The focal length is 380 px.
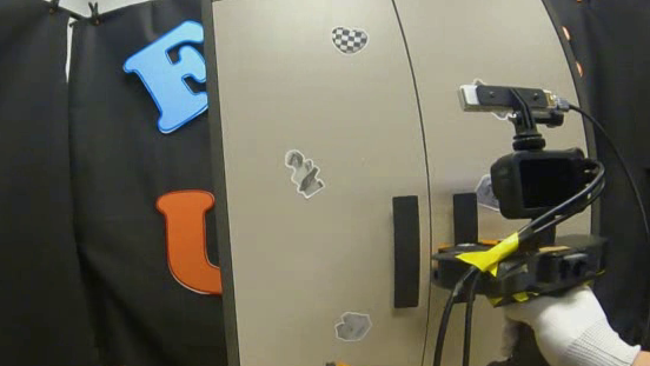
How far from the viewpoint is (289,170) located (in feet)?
1.578

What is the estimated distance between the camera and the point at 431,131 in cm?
48.2

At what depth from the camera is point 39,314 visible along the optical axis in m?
0.743

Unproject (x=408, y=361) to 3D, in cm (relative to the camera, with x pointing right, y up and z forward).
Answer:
(13.3, -28.2, 47.8)

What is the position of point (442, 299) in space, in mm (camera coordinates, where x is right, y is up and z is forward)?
(168, -174, 480)

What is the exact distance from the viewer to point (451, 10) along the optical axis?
0.486 metres

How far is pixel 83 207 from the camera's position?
3.154 feet

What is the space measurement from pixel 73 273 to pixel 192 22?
0.950 metres

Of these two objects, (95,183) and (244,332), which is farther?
(95,183)

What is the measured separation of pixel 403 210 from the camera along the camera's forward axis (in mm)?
475

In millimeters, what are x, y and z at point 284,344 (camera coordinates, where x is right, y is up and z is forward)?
(-47, -252, 475)

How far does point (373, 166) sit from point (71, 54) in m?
1.100

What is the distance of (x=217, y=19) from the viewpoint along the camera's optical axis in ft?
1.596

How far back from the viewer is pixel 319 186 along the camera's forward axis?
1.581 feet

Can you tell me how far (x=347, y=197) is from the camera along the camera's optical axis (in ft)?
1.583

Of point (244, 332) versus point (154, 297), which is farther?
point (154, 297)

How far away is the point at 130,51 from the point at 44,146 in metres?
0.438

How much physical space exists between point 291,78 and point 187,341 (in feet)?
3.010

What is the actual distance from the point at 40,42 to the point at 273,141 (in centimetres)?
98.5

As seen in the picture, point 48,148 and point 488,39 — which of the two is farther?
point 48,148

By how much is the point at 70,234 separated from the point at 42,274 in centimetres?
17.1
